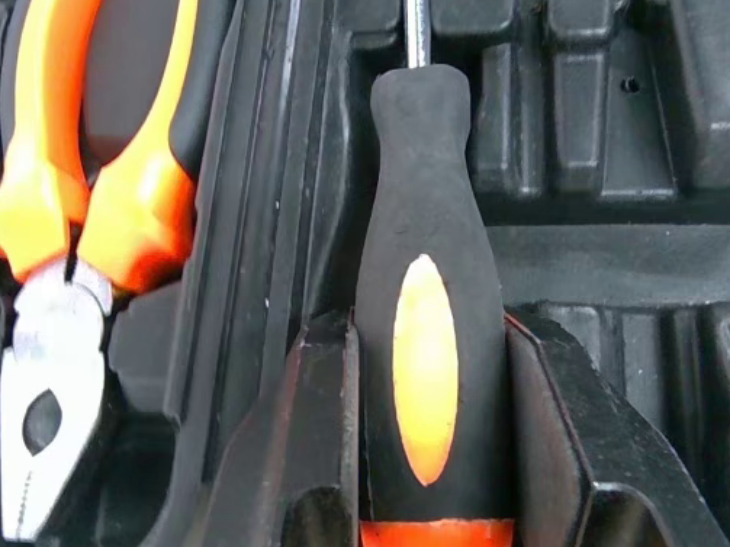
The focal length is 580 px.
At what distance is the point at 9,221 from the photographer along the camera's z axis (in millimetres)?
113

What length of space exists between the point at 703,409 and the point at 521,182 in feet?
0.17

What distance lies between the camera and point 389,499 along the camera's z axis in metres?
0.07

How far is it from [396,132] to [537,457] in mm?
53

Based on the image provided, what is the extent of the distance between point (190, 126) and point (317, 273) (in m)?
0.04

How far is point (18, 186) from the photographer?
11.5 centimetres

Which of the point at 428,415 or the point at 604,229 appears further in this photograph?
the point at 604,229

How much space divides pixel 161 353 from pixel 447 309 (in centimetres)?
5.3

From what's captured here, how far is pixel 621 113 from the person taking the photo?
0.11 metres

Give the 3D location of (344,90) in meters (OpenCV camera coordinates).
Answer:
(-0.004, -0.036, 0.115)

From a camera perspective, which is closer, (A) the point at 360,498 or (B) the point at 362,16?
(A) the point at 360,498

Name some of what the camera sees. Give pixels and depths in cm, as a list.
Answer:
- orange-and-black-handled screwdriver (423, 354): 7.7 cm

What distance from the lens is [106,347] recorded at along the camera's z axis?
107 mm

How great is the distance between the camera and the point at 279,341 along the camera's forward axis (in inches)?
3.77

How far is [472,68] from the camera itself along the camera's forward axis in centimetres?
11.8

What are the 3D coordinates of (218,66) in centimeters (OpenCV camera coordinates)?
(-2.9, -4.1, 11.6)

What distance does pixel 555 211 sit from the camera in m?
0.11
